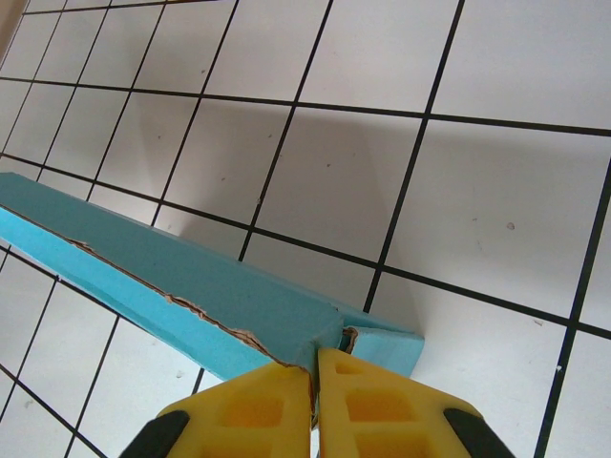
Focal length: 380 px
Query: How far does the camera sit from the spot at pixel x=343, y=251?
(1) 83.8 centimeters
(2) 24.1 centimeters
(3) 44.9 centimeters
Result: 2
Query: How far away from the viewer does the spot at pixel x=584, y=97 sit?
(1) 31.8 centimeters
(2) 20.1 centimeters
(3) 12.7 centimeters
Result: 2
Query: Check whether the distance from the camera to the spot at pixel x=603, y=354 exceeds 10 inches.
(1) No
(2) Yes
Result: 1
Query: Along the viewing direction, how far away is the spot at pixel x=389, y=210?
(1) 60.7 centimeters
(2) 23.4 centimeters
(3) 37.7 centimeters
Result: 2
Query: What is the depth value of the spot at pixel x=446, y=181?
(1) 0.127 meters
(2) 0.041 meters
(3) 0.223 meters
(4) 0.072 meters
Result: 3
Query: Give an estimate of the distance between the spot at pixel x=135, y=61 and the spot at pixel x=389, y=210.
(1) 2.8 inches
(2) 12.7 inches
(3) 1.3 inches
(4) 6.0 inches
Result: 2
